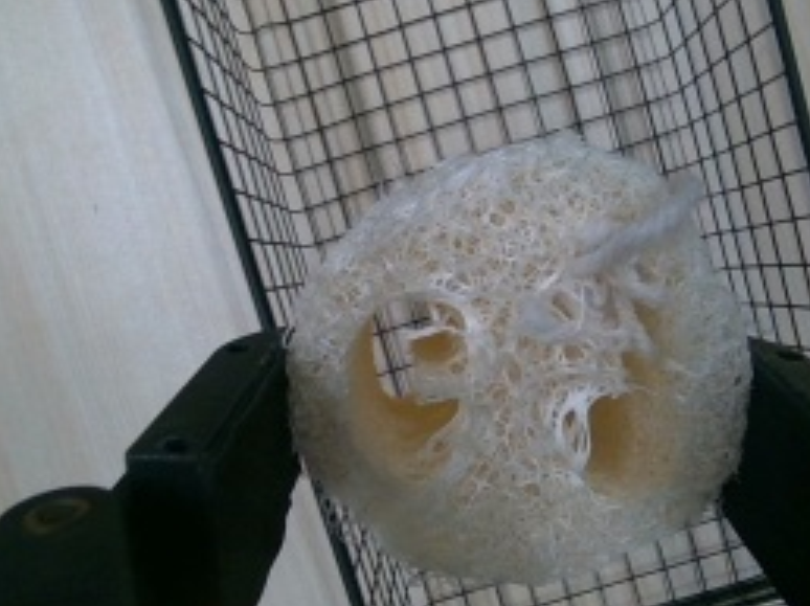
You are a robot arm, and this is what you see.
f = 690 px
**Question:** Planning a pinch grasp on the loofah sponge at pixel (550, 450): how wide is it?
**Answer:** My estimate is 2.2 inches.

